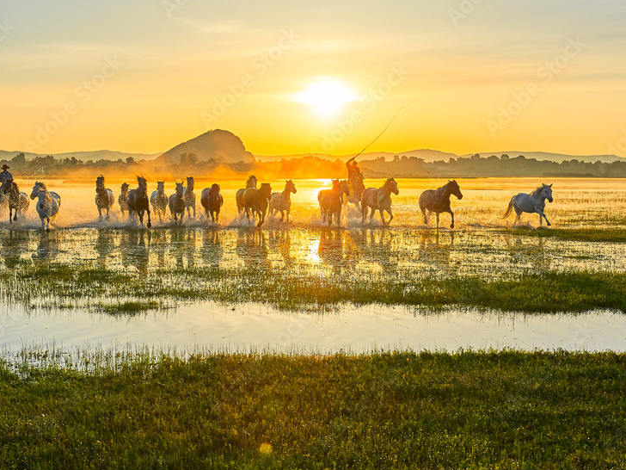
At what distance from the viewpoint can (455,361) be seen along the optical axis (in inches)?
378

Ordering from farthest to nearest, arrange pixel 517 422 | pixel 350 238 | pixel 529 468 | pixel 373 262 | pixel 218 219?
pixel 218 219 > pixel 350 238 > pixel 373 262 > pixel 517 422 > pixel 529 468

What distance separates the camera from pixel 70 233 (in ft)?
96.0

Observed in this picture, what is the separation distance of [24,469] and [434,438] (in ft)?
14.4

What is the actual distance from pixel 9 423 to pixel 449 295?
11003 millimetres

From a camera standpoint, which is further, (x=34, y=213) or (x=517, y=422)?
(x=34, y=213)

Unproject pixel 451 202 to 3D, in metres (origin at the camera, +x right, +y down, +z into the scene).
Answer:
(12.61, -2.91, 54.23)

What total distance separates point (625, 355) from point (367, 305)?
20.0 ft

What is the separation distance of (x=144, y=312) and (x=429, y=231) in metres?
20.0

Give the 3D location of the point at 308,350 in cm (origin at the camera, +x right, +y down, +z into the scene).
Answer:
(-9, 210, 1069)

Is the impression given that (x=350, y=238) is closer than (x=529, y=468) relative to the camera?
No

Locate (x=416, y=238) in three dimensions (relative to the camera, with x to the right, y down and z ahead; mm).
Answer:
(4851, 150, 27884)

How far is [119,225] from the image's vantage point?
3295cm

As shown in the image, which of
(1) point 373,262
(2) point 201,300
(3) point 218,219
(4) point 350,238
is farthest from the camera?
(3) point 218,219

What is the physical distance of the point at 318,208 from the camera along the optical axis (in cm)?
4706

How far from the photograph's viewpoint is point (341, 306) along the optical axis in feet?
47.1

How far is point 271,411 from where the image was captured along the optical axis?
7.44m

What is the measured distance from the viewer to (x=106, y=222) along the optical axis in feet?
113

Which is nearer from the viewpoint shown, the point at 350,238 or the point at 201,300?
the point at 201,300

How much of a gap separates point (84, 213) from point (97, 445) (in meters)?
35.4

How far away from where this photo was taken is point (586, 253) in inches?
890

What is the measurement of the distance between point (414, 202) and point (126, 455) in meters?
49.7

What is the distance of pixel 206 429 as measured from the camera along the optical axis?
22.6 feet
